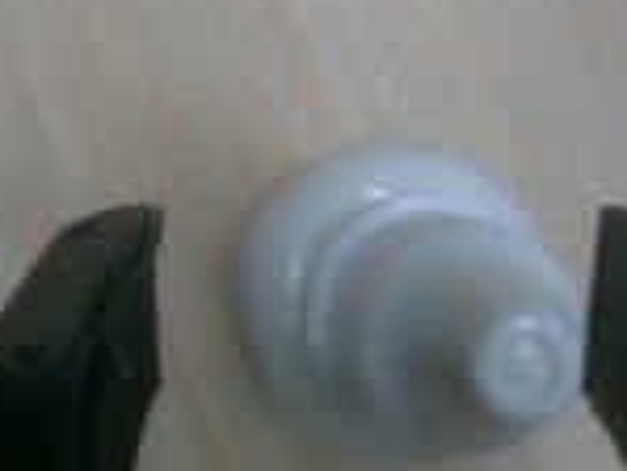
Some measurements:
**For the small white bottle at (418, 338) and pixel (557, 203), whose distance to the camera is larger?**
pixel (557, 203)

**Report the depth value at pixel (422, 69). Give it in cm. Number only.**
14

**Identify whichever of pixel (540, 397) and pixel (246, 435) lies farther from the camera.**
pixel (246, 435)

